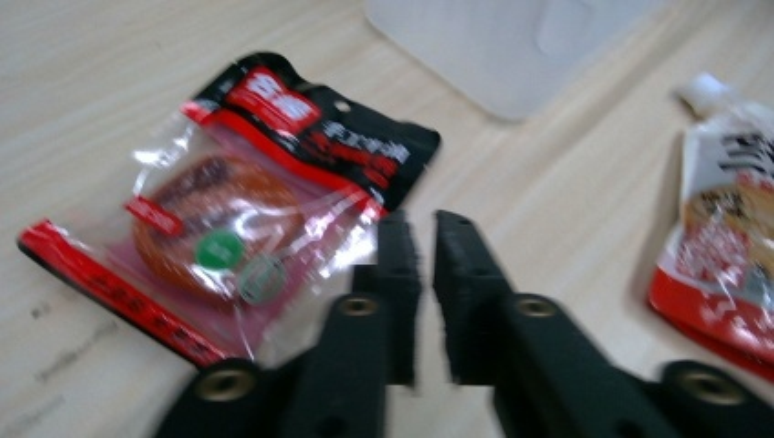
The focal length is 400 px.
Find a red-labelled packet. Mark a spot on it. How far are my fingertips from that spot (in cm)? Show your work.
Where the fingertips would meet: pixel (420, 245), depth ≈ 11.4 cm
Red-labelled packet: pixel (280, 166), depth ≈ 18.2 cm
Forward = object depth − fingertip depth = 18.2 − 11.4 = 6.8 cm
Right of the fingertips ≈ -5.9 cm
Down from the fingertips ≈ -3.2 cm
Straight-line distance = √(forward² + right² + down²) = √(6.8² + (-5.9)² + (-3.2)²) = 9.6 cm
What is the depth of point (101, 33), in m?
0.227
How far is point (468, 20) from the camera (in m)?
0.256
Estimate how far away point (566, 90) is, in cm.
24.0
